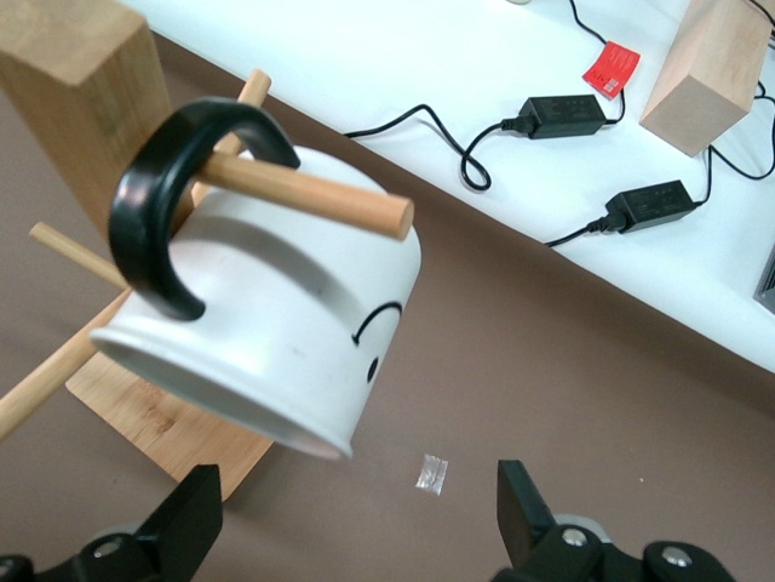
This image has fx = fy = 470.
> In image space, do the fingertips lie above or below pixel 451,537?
above
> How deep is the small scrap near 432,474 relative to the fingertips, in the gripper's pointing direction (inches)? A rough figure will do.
9in
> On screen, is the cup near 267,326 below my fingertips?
no
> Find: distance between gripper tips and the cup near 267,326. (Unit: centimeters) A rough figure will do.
7cm
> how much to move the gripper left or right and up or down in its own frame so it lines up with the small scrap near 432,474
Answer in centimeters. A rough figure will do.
5cm right, 12cm down
